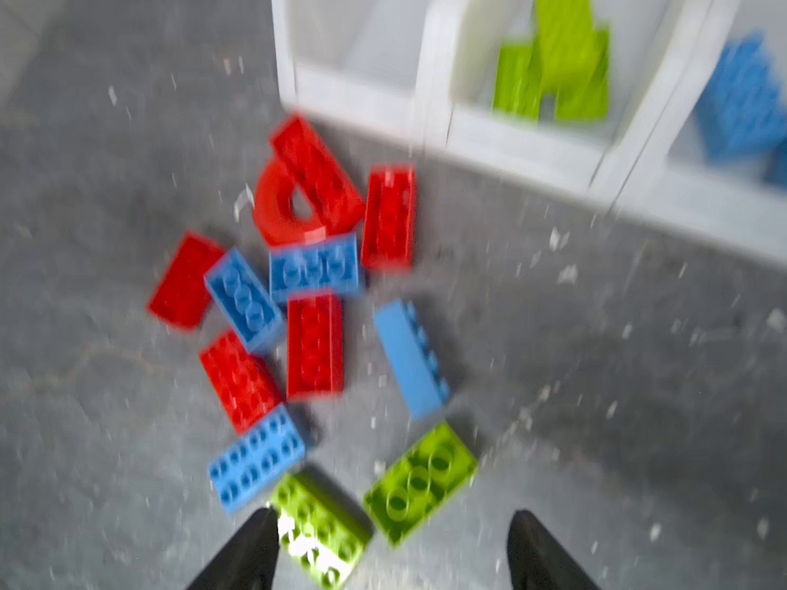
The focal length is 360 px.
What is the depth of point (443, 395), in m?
0.204
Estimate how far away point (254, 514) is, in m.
0.089
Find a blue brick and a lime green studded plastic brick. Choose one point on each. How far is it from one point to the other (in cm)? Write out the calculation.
Blue brick: at (401, 332), depth ≈ 21.3 cm
Lime green studded plastic brick: at (433, 471), depth ≈ 20.2 cm
Offset across the image ≈ 7.5 cm
Depth offset = 21.3 - 20.2 = 1.1 cm
Total distance = sqrt(offset across the image^2 + depth offset^2) = sqrt(7.5^2 + 1.1^2) = 7.6 cm
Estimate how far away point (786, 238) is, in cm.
17.8
